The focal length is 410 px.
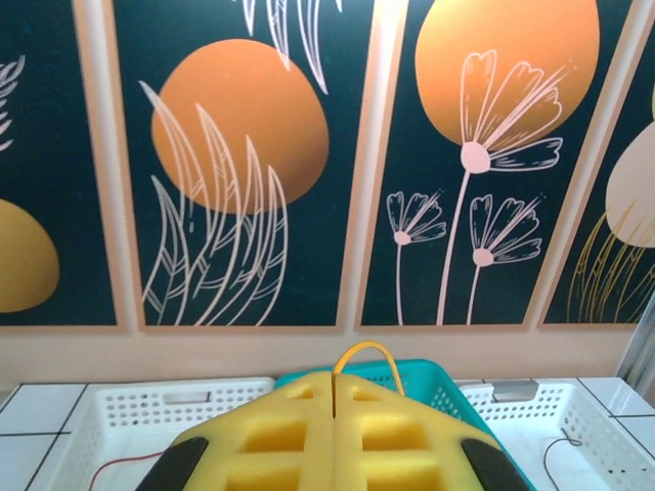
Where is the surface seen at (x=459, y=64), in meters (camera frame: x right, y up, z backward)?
(0.179, 0.245, -0.539)

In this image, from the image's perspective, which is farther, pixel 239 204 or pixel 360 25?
pixel 239 204

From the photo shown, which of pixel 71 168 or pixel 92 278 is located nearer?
pixel 71 168

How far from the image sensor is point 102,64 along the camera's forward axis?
1.589 ft

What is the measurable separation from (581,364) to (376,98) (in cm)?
67.8

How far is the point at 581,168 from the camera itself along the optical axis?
628 mm

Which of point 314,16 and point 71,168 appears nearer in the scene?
point 314,16

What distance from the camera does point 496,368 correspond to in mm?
778

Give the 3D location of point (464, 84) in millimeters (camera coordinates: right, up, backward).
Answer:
(190, 224, -551)

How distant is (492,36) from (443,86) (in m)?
0.09

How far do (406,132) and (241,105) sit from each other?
229mm

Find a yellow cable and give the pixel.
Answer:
(368,344)

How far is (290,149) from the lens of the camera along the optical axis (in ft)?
1.83

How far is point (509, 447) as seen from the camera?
0.62 meters

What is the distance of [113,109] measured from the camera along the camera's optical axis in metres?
0.51

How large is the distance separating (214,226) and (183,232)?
4.5 centimetres

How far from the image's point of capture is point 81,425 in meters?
0.52

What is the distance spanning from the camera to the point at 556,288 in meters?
0.72
